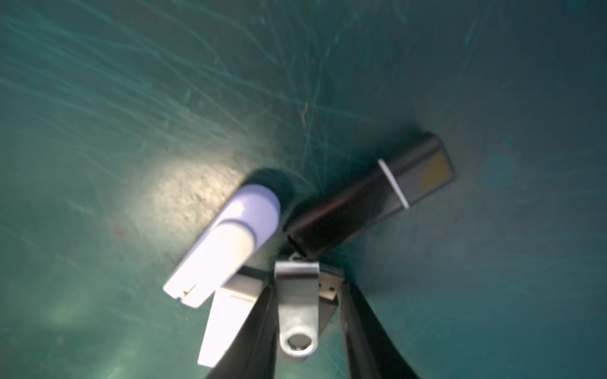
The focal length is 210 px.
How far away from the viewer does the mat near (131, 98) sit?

6.7 centimeters

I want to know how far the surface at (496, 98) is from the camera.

6.6 centimeters

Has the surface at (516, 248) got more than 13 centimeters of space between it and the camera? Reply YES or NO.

NO

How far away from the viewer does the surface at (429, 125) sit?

6.9 centimeters

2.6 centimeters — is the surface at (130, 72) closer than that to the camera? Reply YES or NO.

NO

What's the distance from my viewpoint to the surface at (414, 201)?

7.0 centimeters

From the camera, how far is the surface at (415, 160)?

6.6 centimeters

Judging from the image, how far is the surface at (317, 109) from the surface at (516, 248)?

9.8 centimeters

